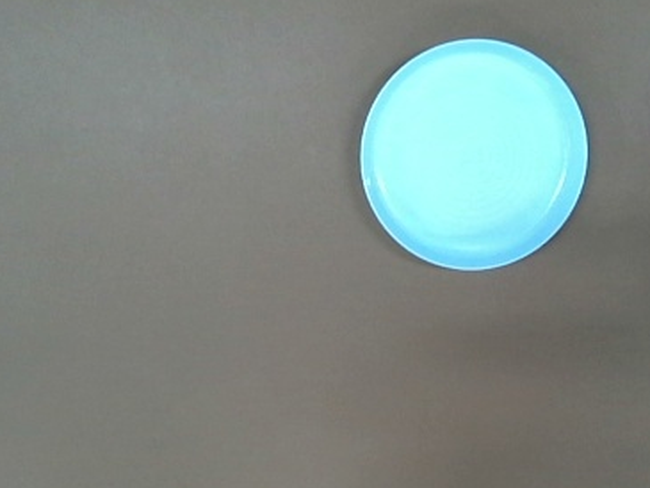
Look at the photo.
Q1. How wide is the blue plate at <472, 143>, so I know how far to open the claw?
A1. 18.6 cm

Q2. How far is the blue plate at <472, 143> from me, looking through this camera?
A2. 57.7 cm

